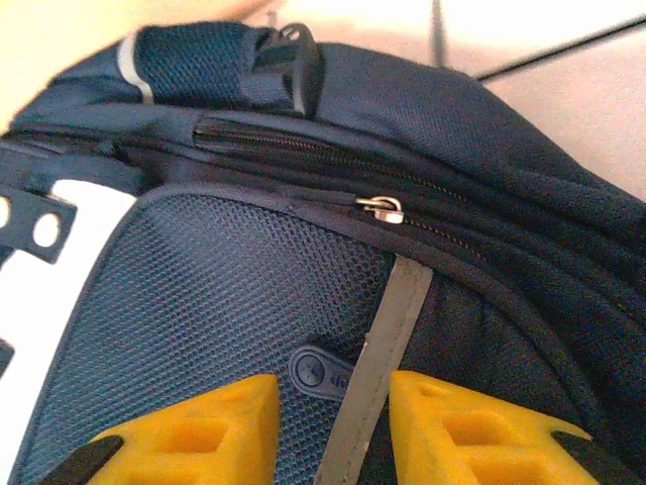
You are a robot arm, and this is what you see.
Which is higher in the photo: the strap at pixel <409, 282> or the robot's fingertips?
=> the strap at pixel <409, 282>
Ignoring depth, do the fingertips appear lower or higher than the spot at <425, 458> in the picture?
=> higher
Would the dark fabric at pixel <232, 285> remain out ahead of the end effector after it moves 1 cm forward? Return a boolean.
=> true
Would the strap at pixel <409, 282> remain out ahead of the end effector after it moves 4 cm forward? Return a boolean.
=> false
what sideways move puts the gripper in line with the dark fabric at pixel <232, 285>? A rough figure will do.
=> left by 3 cm
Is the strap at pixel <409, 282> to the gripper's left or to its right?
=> right
